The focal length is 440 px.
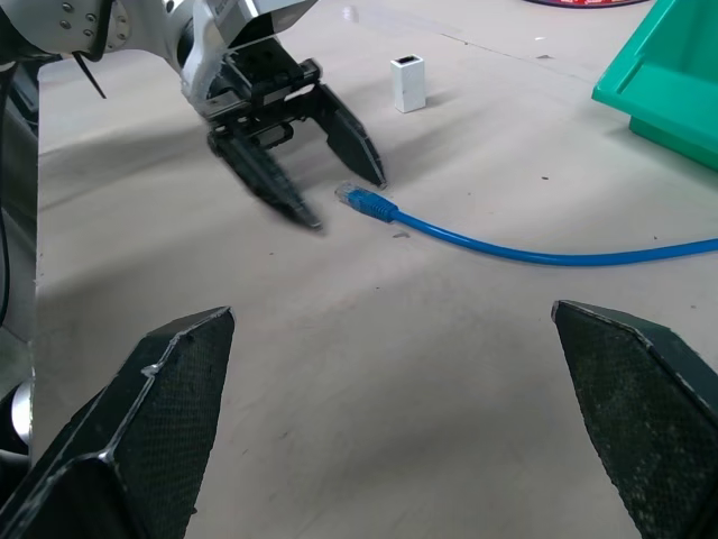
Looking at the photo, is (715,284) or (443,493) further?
(715,284)

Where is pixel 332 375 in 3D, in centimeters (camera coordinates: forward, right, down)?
(16.4, -0.8, 4.0)

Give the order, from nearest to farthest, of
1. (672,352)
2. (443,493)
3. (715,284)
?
(672,352) < (443,493) < (715,284)

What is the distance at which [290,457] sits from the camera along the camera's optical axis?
5.58 inches

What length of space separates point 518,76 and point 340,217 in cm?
20.2

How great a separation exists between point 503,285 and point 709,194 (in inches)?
4.52

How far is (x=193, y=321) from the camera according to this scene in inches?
3.33

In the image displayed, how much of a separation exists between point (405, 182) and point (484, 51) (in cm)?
20.9

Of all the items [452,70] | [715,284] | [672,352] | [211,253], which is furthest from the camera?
[452,70]

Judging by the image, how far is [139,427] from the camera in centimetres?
6.1

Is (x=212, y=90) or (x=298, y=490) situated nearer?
(x=298, y=490)

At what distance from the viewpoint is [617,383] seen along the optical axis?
0.254 ft

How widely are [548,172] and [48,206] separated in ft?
1.034

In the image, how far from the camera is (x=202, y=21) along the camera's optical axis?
205mm

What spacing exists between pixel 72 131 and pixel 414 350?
0.381 metres

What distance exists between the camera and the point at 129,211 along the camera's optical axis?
273 mm

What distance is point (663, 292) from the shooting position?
167mm

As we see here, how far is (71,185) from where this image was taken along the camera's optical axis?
0.312 meters

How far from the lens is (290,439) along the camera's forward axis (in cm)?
14.6

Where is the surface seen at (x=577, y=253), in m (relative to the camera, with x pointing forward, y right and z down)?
(0.191, 0.097, -0.007)

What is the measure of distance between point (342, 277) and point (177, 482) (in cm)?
13.7

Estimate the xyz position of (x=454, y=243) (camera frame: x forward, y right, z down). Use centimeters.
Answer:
(20.6, 4.7, -1.2)
